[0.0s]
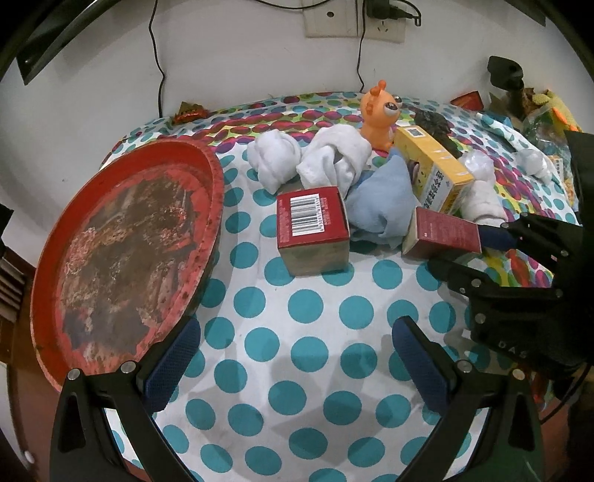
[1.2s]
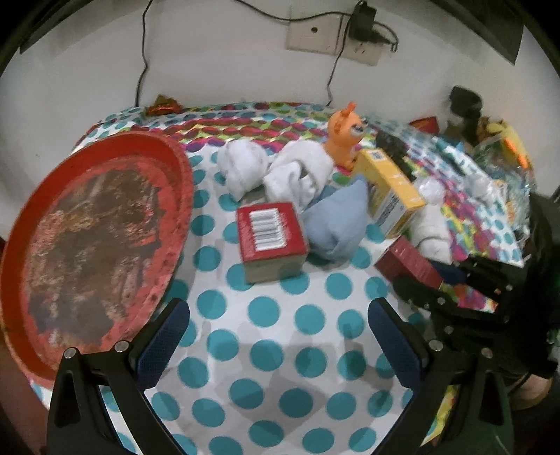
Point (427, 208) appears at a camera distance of 189 mm.
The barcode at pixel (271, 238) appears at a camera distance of 143 mm.
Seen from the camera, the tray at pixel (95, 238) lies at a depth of 174 mm.
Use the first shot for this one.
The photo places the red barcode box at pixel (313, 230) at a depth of 137 mm.
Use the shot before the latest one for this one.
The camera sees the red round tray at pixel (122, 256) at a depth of 199 mm.
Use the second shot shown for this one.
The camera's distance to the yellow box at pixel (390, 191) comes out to 179 mm.
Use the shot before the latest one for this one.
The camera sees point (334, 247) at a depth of 140 mm.
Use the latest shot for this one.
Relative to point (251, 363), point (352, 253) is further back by 28 mm.
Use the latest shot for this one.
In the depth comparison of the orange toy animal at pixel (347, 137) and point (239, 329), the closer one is point (239, 329).
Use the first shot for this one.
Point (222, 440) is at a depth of 112 mm.
